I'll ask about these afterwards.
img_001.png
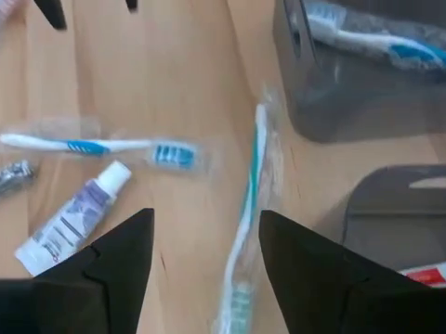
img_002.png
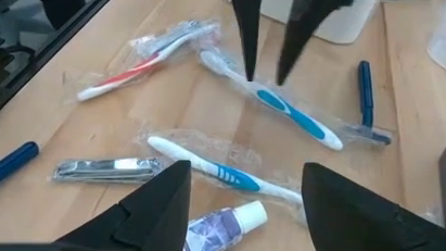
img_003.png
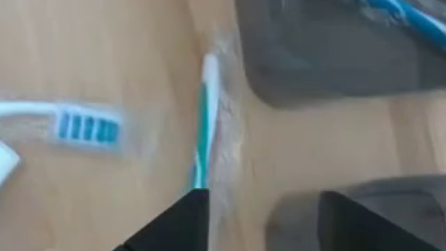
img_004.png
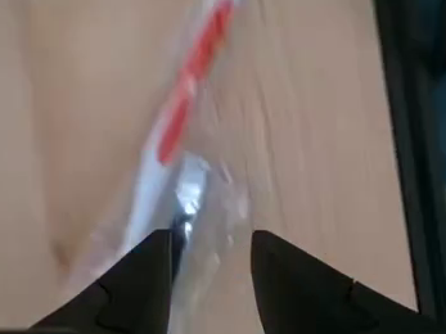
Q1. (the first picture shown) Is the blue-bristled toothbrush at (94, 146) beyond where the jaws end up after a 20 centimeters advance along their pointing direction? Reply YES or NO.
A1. NO

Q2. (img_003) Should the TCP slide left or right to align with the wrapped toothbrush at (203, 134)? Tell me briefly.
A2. I'm going with left.

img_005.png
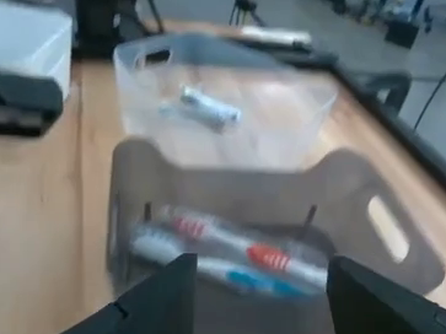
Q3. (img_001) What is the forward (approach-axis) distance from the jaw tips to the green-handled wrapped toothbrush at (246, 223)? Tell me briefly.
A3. Roughly 7.9 centimeters ahead of the tips.

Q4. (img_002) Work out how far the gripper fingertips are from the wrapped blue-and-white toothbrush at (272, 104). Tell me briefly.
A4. I'd put it at 21.5 centimeters.

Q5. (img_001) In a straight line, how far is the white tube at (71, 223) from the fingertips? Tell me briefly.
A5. Roughly 13.2 centimeters.

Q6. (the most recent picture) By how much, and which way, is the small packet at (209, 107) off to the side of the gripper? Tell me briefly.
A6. 3.9 centimeters to the left, approximately.

